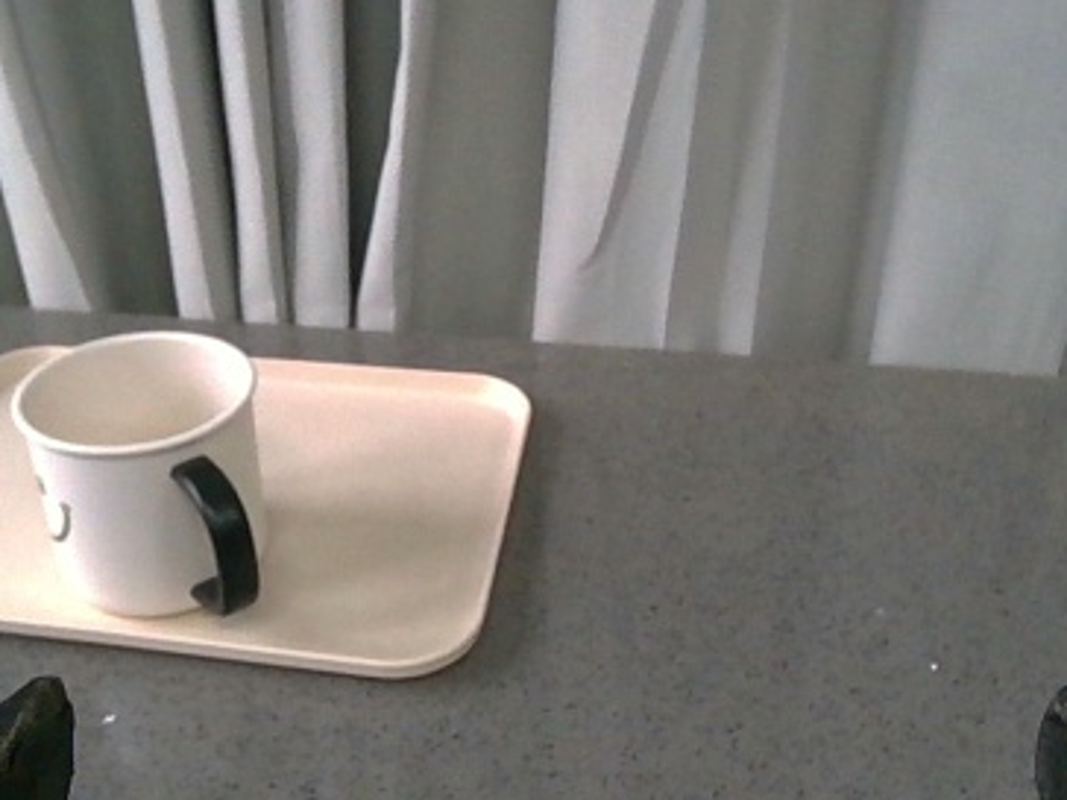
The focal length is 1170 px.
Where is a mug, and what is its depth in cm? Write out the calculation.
Position in the image: (156, 537)
Opposite edges: (40, 482), (257, 468)
Span in pixels = √((257 − 40)² + (482 − 468)²) = 217 px
Physical span ≈ 8.2 cm
Depth = focal length × physical span / span in pixels = 1170 × 8.2 / 217 = 44.2 cm
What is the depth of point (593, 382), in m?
0.65
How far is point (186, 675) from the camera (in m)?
0.45
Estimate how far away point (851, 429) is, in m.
0.61
